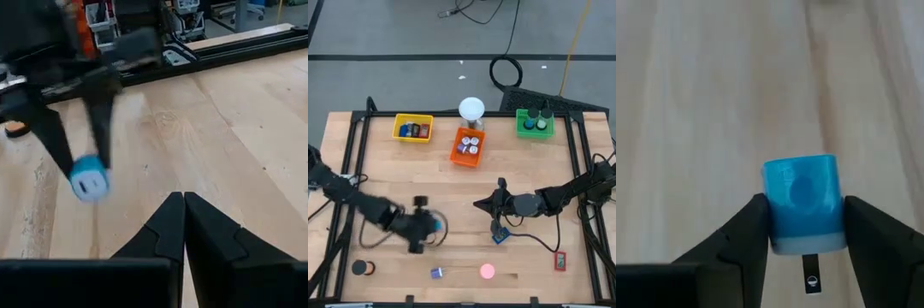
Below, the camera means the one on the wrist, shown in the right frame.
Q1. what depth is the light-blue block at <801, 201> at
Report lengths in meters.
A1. 0.088 m

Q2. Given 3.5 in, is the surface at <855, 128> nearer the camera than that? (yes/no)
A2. no

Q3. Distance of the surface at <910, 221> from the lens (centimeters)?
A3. 15.3 cm

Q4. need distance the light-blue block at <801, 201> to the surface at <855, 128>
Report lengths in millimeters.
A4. 106 mm

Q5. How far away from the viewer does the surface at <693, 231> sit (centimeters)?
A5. 17.8 cm

